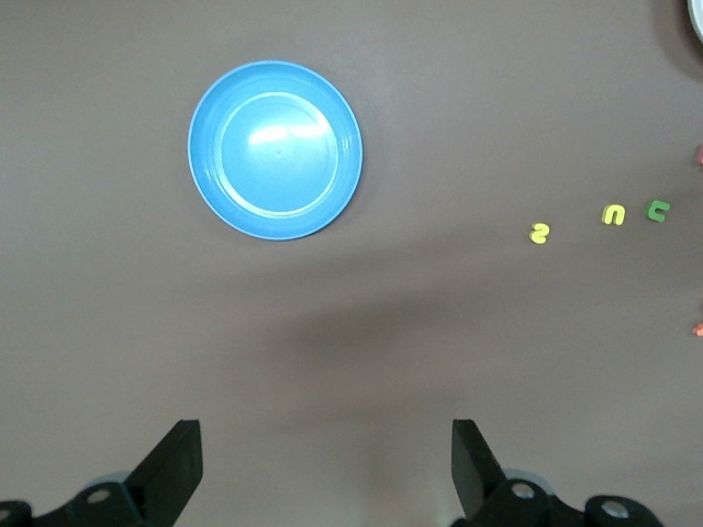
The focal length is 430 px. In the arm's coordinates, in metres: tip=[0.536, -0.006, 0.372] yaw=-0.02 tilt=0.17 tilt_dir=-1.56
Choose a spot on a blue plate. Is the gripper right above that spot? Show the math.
Blue plate: pixel (275, 137)
Spot straight below the gripper: (344, 241)
Error right in the image ≈ -0.077 m
Error up in the image ≈ 0.124 m
Image right, in the arm's axes = (cos(yaw), sin(yaw)) = (cos(-0.02), sin(-0.02)) = (1.000, -0.020)
Image up, in the arm's axes = (-sin(yaw), cos(yaw)) = (0.020, 1.000)
Move = error right · image right + error up · image up = -0.077 · (1.000, -0.020) + 0.124 · (0.020, 1.000) = (-0.075, 0.126) m
Goal = tip + move = (0.536, -0.006) + (-0.075, 0.126) = (0.461, 0.120) m
Distance to move = √((-0.075)² + 0.126²) = 0.147 m
Lined up (within 0.02 m)? 0.147 ≥ 0.02, so no
